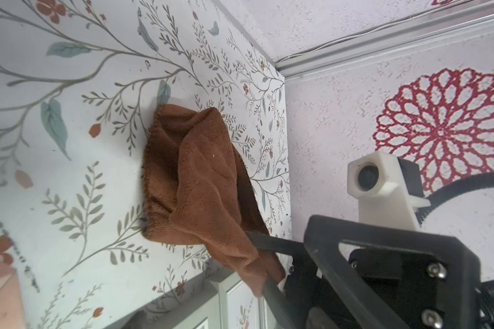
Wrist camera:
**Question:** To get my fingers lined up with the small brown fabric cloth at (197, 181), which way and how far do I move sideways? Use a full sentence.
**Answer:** The TCP must translate sideways to align with the small brown fabric cloth at (197, 181), by 2.7 centimeters to the left.

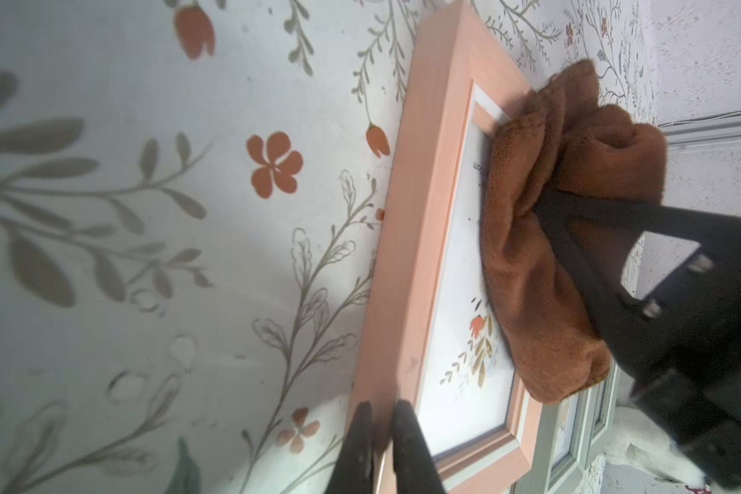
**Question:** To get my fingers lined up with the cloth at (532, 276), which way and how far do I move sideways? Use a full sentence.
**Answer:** The TCP must translate sideways to align with the cloth at (532, 276), by 6.9 centimeters to the right.

